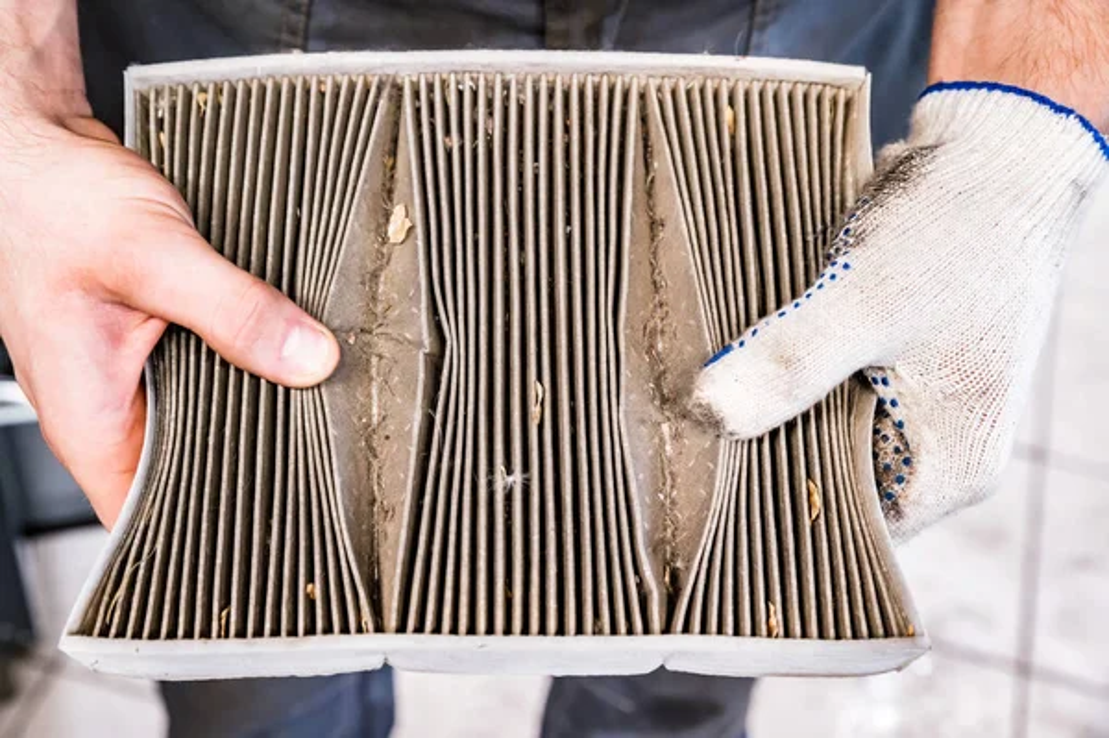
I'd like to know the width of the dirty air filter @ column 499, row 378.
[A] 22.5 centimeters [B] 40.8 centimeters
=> A
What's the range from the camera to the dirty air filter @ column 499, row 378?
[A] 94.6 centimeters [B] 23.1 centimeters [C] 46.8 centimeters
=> C
